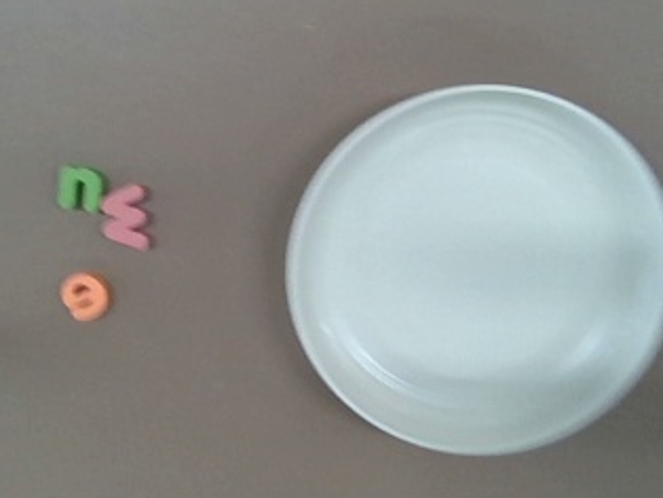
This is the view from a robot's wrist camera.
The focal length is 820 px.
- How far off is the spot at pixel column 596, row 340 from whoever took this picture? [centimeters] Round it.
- 45 cm
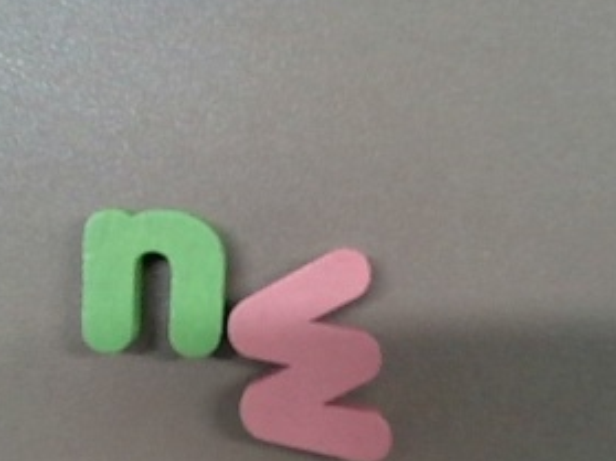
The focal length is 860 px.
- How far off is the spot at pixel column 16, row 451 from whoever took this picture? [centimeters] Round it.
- 15 cm
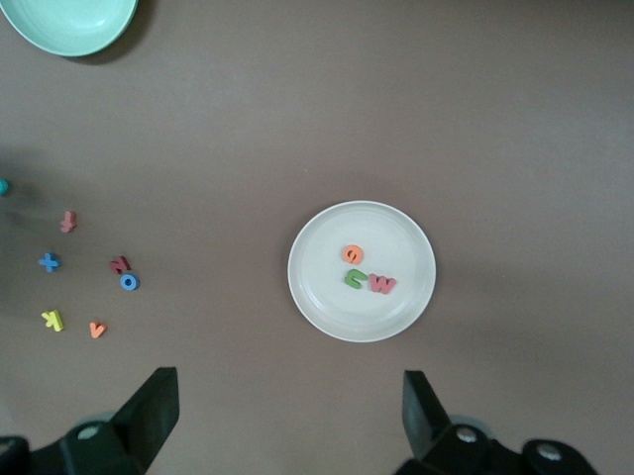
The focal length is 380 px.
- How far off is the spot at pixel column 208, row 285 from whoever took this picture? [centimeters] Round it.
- 57 cm
